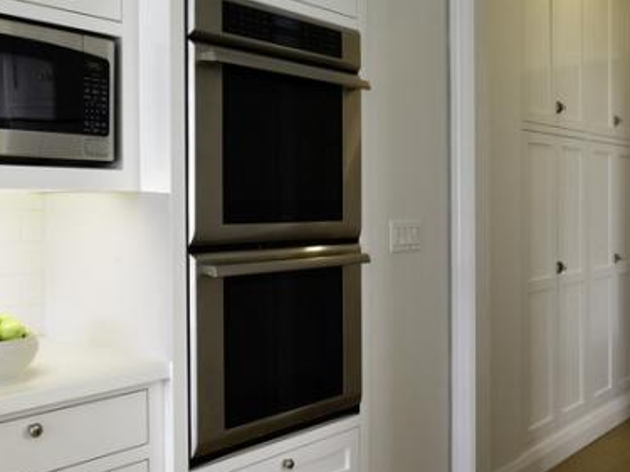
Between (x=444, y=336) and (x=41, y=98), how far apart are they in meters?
1.89

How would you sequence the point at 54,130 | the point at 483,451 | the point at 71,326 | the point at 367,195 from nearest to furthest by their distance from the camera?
the point at 54,130
the point at 71,326
the point at 367,195
the point at 483,451

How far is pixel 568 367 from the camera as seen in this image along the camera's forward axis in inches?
155

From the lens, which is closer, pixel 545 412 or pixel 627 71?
pixel 545 412

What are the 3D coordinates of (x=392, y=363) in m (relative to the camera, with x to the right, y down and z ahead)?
(0.28, 0.47, 2.60)

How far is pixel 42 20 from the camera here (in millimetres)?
1607

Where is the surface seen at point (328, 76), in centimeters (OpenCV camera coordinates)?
(4, -47, 208)

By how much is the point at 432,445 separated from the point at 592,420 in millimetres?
1763

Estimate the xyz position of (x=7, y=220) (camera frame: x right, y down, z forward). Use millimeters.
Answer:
(-915, -45, 2071)

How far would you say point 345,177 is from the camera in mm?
2192

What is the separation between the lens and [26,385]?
1.56 meters

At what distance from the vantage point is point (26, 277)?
2121 mm

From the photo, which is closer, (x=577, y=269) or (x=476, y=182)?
(x=476, y=182)

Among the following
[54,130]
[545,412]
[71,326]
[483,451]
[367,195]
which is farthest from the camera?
[545,412]

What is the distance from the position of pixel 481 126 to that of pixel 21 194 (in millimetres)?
1795

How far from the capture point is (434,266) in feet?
9.34

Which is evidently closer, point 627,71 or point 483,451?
point 483,451

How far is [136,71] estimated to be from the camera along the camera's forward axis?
5.88 feet

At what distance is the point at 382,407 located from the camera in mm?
2558

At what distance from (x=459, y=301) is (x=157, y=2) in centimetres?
174

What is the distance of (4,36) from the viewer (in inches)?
60.8

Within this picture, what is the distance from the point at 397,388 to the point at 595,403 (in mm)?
2142

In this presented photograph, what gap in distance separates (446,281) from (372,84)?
2.98 ft
